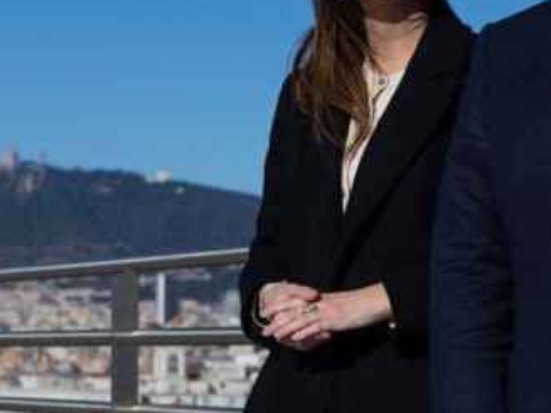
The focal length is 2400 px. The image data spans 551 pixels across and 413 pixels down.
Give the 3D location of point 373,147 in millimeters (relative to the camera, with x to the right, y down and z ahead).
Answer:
(128, -77, 3147)

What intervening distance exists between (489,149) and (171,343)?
2633 mm

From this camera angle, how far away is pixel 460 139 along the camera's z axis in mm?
2698

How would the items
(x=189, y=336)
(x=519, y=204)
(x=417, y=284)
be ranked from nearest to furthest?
(x=519, y=204) < (x=417, y=284) < (x=189, y=336)

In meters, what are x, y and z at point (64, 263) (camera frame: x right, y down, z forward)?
(-0.50, 0.14, 5.84)

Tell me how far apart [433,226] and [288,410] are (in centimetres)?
48

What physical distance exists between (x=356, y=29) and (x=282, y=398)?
51cm

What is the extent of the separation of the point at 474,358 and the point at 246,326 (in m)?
0.73

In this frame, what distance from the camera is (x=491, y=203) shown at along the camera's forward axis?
8.71ft

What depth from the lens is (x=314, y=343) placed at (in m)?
3.16

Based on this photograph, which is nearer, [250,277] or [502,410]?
[502,410]

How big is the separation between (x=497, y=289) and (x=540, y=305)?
124 mm

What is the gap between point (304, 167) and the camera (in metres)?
3.26

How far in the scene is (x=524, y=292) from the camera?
2.55 metres

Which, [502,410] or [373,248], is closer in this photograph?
[502,410]

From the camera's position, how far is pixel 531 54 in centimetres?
262

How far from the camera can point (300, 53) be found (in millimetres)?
3300

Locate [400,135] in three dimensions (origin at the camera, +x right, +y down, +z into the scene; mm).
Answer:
(162, -92, 3132)

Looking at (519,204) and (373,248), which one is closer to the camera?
(519,204)

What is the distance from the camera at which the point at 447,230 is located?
267cm

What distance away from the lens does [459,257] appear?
2.64 m

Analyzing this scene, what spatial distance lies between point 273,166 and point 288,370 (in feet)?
0.93

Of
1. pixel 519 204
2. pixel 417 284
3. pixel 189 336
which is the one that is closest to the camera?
pixel 519 204
